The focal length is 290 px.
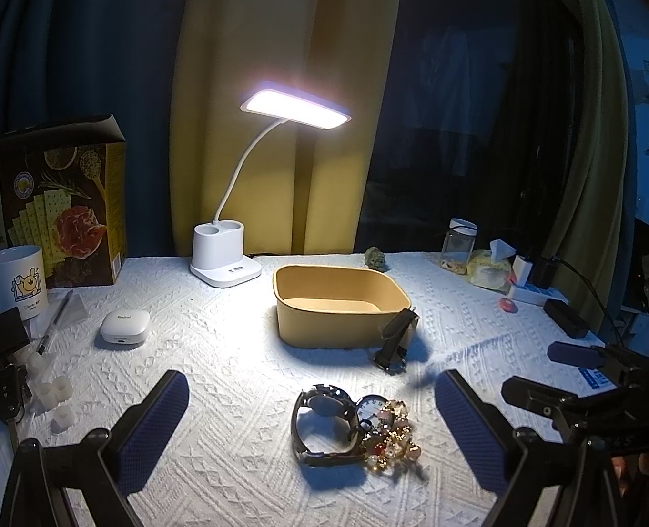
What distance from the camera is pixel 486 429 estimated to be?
0.214 feet

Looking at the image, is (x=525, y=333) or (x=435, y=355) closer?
(x=435, y=355)

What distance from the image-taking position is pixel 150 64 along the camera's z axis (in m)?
0.356

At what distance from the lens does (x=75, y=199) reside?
28.8 cm

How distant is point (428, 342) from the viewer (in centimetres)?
37.0

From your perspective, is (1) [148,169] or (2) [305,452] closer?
(2) [305,452]

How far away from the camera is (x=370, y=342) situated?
337 millimetres

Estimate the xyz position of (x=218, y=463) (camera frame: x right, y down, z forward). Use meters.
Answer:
(-0.080, 0.152, 0.174)

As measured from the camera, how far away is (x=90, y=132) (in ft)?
0.877

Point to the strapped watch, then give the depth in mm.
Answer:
(326, 427), 228 mm

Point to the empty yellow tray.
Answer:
(283, 296)

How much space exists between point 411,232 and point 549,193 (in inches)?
24.67

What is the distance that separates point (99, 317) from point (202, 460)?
0.800ft

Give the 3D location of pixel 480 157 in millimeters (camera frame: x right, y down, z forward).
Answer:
(688, -477, 1102)

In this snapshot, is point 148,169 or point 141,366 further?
point 148,169

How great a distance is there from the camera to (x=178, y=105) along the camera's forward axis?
402 millimetres

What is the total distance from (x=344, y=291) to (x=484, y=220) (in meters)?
1.077

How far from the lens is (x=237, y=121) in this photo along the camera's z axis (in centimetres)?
42.5

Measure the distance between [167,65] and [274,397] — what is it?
54.7 centimetres
